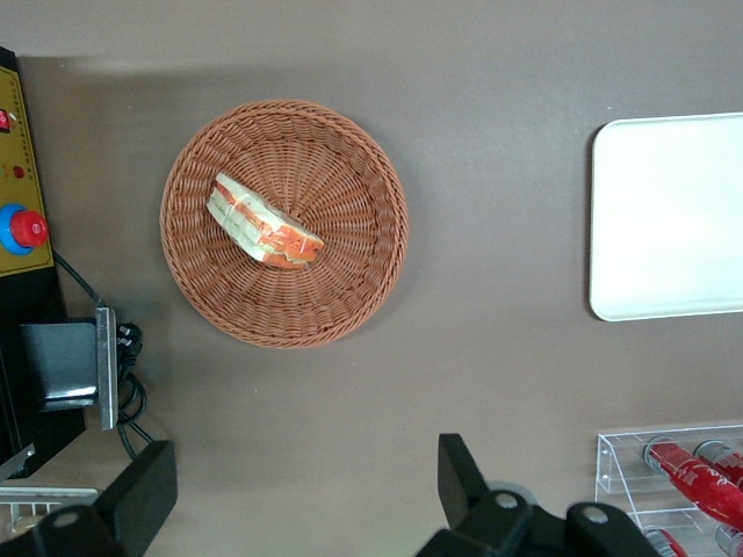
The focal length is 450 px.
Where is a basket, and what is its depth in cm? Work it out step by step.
Position in the image: (295, 151)
Edges: (284, 100), (284, 347)
Apparent size = 347 - 100 = 247 px
Real size: about 29.3 cm
Depth = focal length * real size / apparent size = 450 * 29.3 / 247 = 53.4 cm
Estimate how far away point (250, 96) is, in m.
0.561
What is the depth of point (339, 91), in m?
0.564
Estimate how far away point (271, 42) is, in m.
0.552
